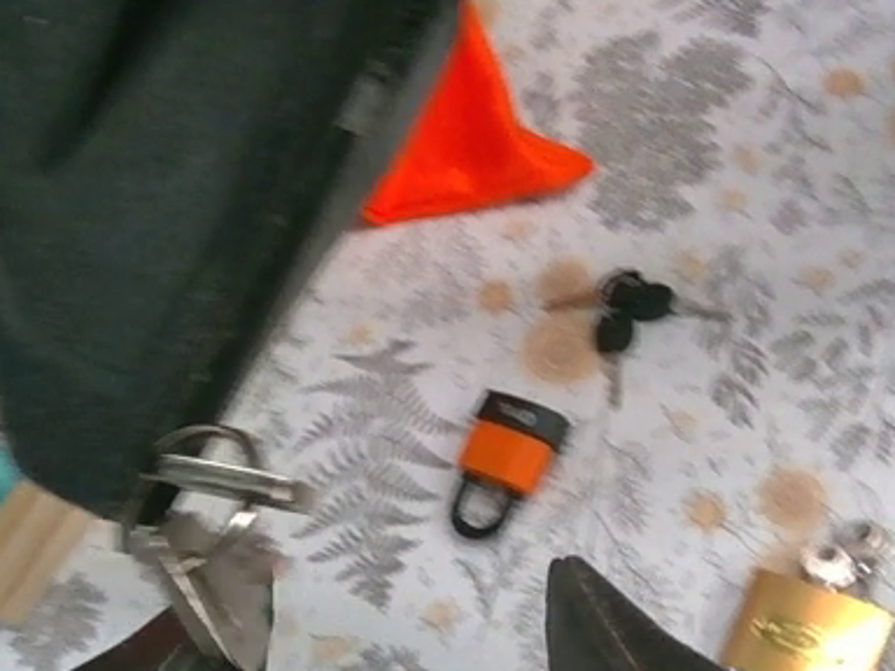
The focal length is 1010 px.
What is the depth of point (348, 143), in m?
0.119
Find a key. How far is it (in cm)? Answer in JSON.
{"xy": [614, 332], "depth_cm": 51.4}
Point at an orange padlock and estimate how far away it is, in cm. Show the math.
Position in the image: (518, 434)
Edges: (476, 536), (531, 403)
Span in pixels = √((531 - 476)² + (536 - 403)²) = 144 px
Real span ≈ 7.1 cm
Depth = focal length · real span / span in pixels = 1010 · 7.1 / 144 = 49.8 cm
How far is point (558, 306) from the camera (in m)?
0.538
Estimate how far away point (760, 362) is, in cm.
48.4
